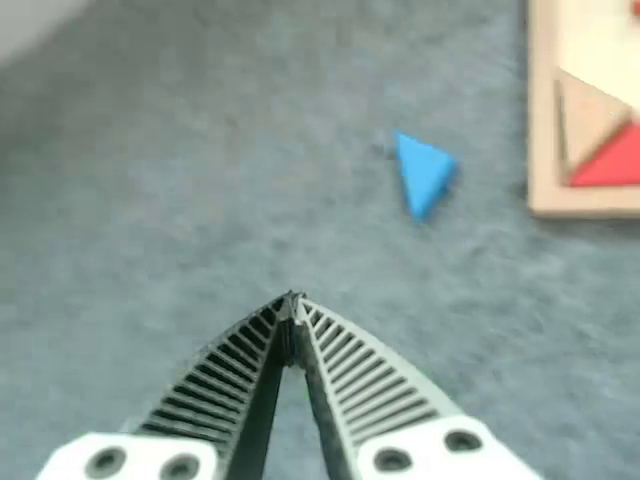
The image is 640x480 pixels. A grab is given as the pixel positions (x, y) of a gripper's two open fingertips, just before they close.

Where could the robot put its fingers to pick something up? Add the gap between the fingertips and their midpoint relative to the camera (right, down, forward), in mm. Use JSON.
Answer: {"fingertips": [[384, 188], [481, 156]], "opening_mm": 45, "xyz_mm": [52, -32, 210]}

